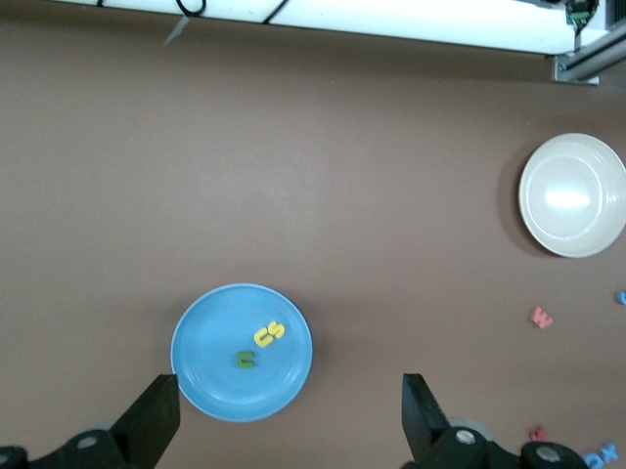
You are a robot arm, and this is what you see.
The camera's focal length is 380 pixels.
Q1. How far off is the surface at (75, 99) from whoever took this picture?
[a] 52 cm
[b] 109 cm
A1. [a] 52 cm

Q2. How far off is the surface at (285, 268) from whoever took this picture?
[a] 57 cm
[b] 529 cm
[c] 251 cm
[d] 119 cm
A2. [a] 57 cm

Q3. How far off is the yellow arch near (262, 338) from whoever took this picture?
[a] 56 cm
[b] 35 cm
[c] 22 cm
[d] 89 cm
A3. [a] 56 cm

